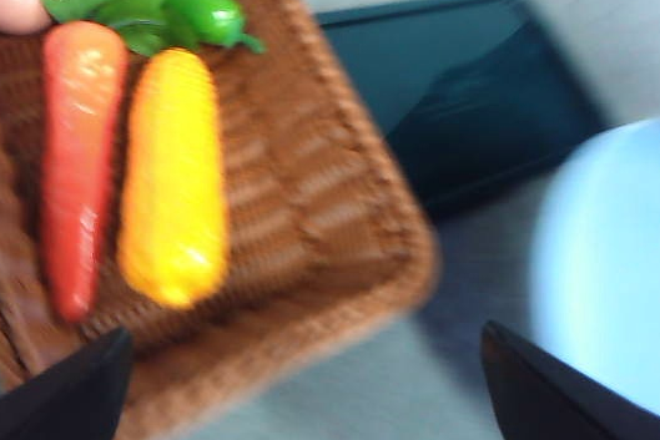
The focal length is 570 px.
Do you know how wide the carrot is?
3.3 cm
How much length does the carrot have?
14.1 cm
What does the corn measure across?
4.6 cm
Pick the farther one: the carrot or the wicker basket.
the wicker basket
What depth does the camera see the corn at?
25.8 cm
